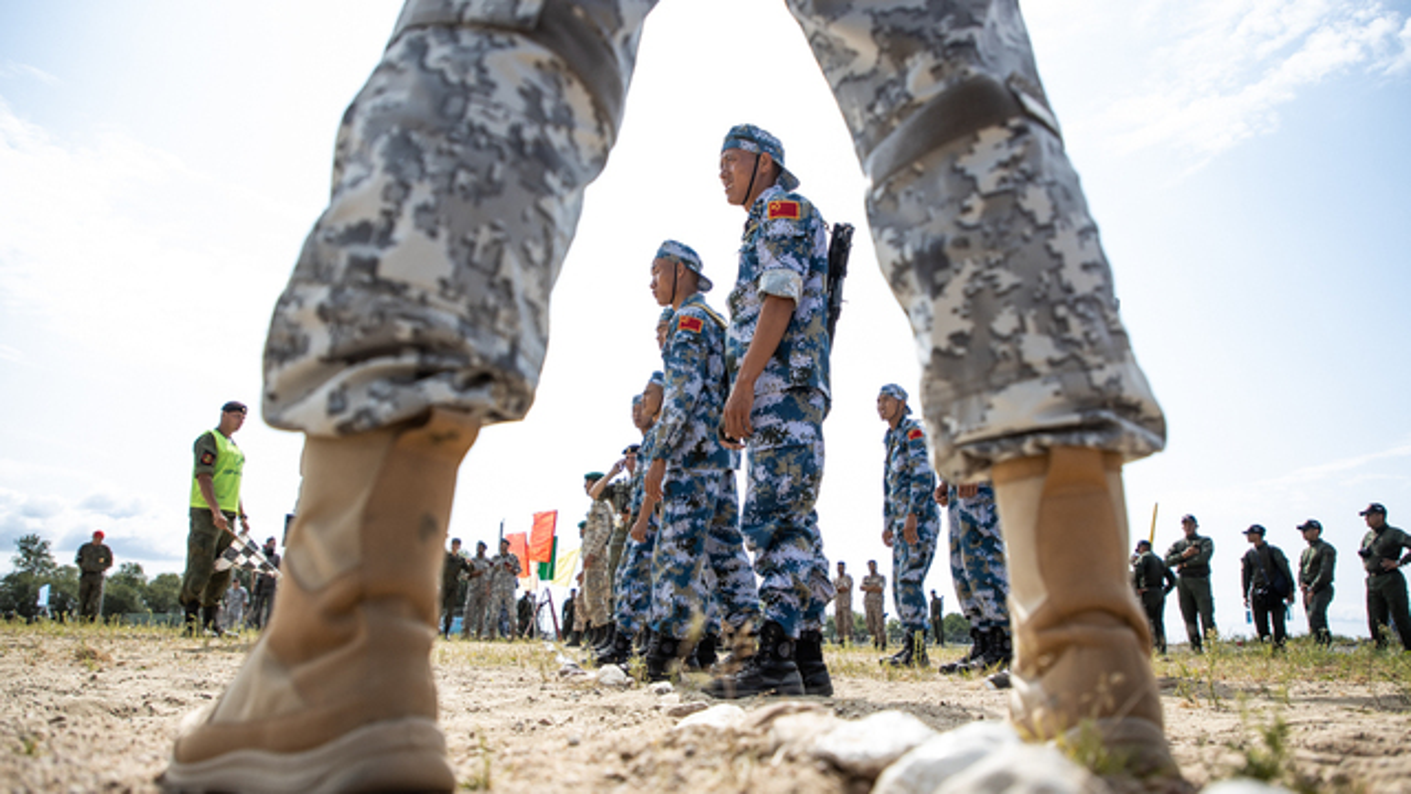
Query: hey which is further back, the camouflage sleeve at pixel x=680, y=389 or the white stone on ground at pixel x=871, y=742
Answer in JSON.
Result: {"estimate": "camouflage sleeve"}
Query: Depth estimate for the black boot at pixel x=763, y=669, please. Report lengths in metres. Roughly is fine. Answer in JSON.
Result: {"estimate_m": 2.7}
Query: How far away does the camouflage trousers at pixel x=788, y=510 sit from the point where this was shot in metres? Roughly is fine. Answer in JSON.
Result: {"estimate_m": 2.9}
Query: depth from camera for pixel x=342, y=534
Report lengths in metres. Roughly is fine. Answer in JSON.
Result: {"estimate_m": 1.1}
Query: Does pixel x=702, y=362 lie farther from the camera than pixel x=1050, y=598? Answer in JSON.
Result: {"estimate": true}
